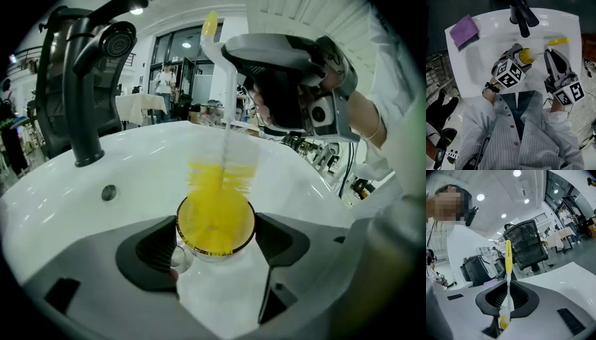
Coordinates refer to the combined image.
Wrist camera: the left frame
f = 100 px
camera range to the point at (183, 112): 2.93 meters
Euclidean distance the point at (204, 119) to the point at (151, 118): 1.65 meters
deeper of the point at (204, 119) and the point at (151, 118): the point at (204, 119)
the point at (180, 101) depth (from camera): 2.87 meters
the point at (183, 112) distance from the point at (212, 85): 1.43 meters
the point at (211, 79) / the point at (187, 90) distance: 1.02 meters
